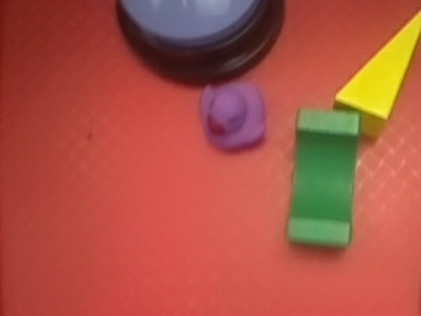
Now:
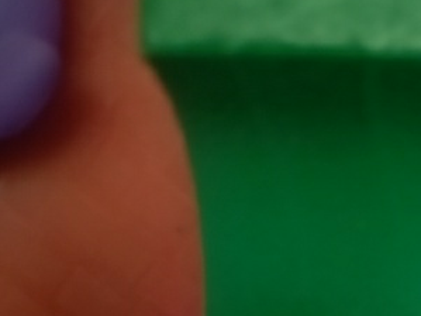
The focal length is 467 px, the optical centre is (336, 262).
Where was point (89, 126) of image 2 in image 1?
[259, 143]
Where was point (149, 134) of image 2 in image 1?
[274, 147]
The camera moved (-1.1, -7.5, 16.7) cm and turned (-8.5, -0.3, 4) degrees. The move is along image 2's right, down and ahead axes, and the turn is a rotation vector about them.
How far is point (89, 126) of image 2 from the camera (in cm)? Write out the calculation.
In image 1: (259, 143)
Lens distortion: too large to triangulate
Depth ~ 6.0 cm
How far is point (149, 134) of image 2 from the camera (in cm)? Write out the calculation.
In image 1: (274, 147)
Lens distortion: small
Without the rotation = (274, 147) rotated by (8.5, 0.3, -4) degrees = (263, 75)
Shift in x = 263 - 149 = 114 px
Pixels from centre = 263 - 336 = -73 px
Depth = (focal length * move right - pixels from centre * move ahead) / shift = (467 * (-1.1) - (-73) * 16.7) / 114 = (-513.7 - (-1219.1)) / 114 = 705.4 / 114 = 6.2 cm
